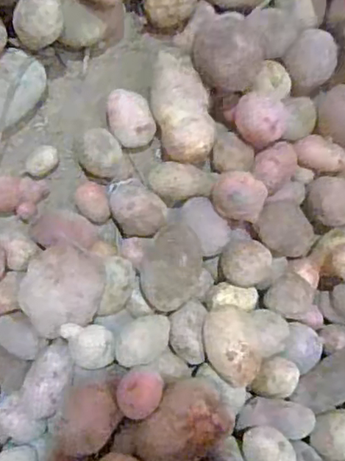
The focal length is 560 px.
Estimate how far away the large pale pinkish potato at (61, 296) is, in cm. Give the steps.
Endpoints: (55, 245), (55, 338)
Physical span ≈ 7.3 cm
Span in the image = 338 - 245 = 93 px
Depth = focal length * physical span / span in the image = 560 * 7.3 / 93 = 44.0 cm
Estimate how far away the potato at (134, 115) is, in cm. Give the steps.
Endpoints: (130, 90), (130, 149)
Physical span ≈ 4.9 cm
Span in the image = 149 - 90 = 59 px
Depth = focal length * physical span / span in the image = 560 * 4.9 / 59 = 46.5 cm
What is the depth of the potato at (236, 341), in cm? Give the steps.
Endpoints: (233, 306), (234, 386)
Physical span ≈ 6.1 cm
Span in the image = sqrt((234 - 233)^2 + (386 - 306)^2) = 80 px
Depth = focal length * physical span / span in the image = 560 * 6.1 / 80 = 42.7 cm
